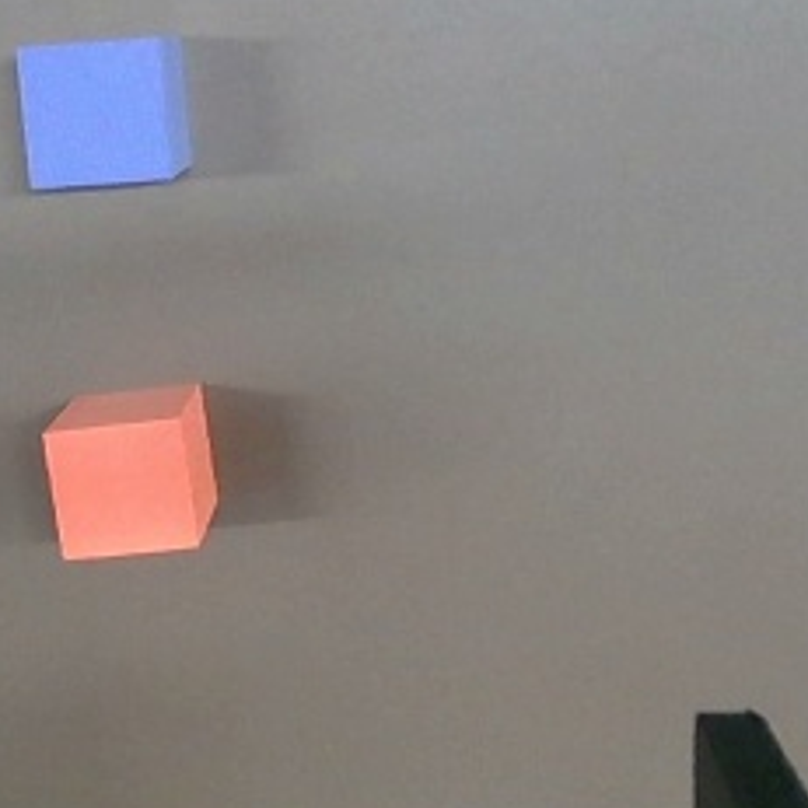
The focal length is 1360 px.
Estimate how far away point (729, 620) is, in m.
0.659
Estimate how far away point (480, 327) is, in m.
0.636
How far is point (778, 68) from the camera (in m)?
0.611
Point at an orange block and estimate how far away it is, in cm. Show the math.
Location: (124, 452)
Opposite edges: (52, 483), (212, 463)
Apparent span = √((212 - 52)² + (483 - 463)²) = 161 px
True span ≈ 7.0 cm
Depth = focal length · true span / apparent span = 1360 · 7.0 / 161 = 59.1 cm
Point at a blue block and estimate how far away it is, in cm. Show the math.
Location: (103, 103)
Opposite edges: (21, 120), (185, 107)
Apparent span = √((185 - 21)² + (120 - 107)²) = 165 px
True span ≈ 6.8 cm
Depth = focal length · true span / apparent span = 1360 · 6.8 / 165 = 56.0 cm
